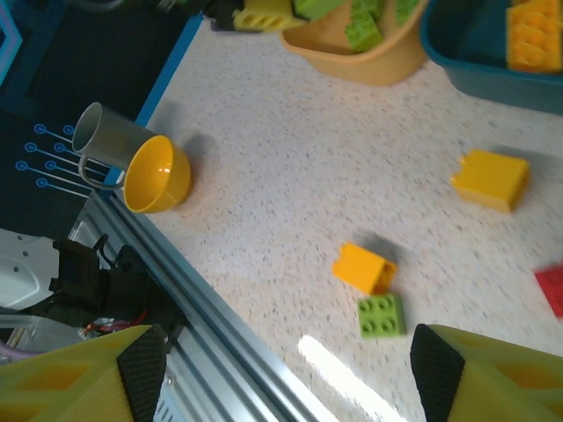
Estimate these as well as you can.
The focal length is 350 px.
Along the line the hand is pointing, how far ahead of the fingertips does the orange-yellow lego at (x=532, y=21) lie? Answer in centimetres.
About 22.9 cm.
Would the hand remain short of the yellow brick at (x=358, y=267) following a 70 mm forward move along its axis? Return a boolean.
True
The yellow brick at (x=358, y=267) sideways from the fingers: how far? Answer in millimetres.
59 mm to the right.
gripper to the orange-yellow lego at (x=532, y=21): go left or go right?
Right.
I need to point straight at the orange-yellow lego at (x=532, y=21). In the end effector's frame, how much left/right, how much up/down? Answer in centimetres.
18.6 cm to the right, then 8.9 cm up.
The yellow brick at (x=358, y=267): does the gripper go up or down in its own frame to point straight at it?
Down.
